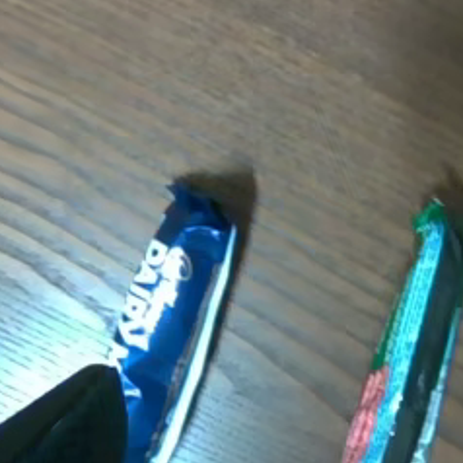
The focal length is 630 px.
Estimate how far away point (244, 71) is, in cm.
27.0
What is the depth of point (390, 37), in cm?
27.4
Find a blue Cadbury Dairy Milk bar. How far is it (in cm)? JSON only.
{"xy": [166, 323], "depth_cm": 24.1}
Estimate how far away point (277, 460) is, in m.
0.267
